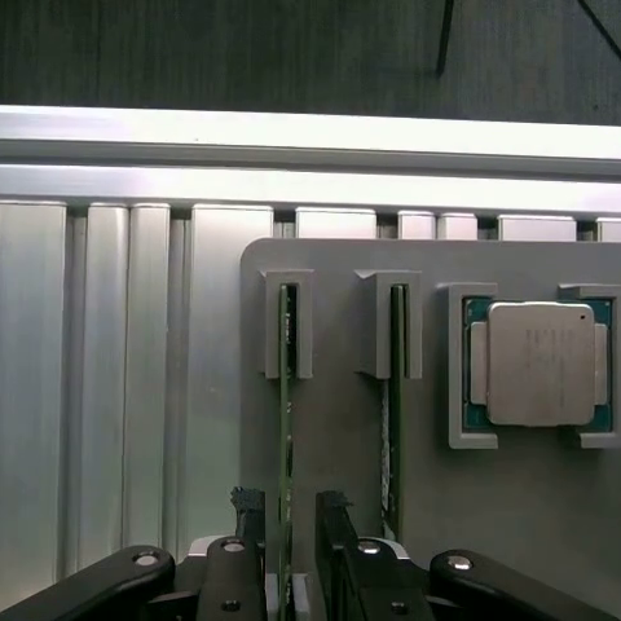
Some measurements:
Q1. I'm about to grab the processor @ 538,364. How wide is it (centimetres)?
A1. 5.2 centimetres.

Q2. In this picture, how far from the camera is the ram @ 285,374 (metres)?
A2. 0.166 metres.

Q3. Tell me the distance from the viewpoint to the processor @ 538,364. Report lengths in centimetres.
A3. 17.6 centimetres.

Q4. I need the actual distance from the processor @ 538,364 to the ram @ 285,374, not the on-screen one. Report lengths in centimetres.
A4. 8.9 centimetres.

